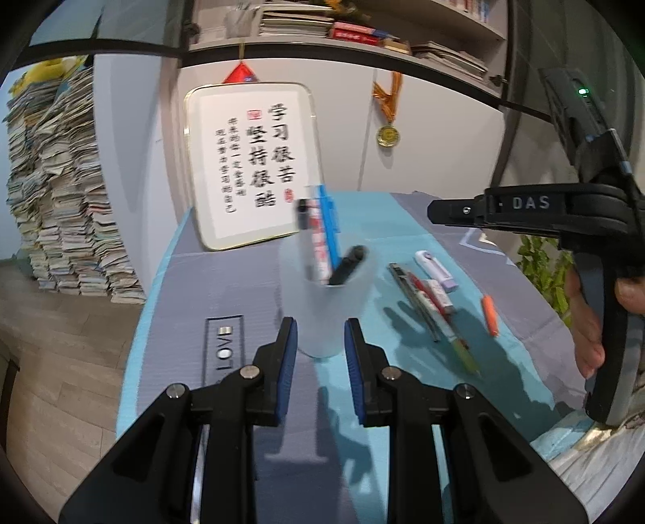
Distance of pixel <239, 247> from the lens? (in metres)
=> Its depth is about 0.329 m.
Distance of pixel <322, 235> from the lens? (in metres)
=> Its depth is about 0.201 m.
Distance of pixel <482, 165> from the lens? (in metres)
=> Its depth is about 0.713 m.
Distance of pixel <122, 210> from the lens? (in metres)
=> Its depth is about 0.538 m.
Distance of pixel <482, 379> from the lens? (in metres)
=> Its depth is about 0.193 m.
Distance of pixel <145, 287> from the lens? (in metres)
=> Its depth is about 0.731 m.
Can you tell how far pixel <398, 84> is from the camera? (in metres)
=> Depth: 0.518 m.
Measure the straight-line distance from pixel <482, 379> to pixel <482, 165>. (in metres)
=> About 0.814 m.
